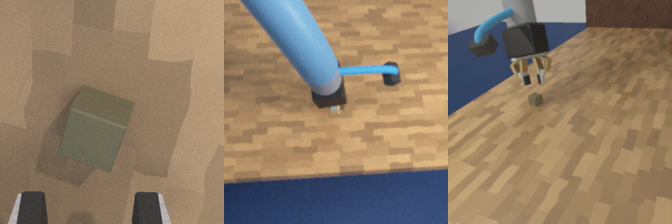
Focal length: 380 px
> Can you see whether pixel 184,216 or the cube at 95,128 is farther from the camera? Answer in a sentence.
I think pixel 184,216.
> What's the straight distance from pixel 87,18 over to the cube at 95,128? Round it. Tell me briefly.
Estimated: 4 cm.
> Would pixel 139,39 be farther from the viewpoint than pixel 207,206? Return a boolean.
False
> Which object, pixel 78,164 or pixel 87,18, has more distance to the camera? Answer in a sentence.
Pixel 78,164 lies farther out.
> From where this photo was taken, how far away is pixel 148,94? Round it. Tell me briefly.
Somewhere near 15 cm.
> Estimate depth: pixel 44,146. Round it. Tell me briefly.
About 17 cm from the camera.
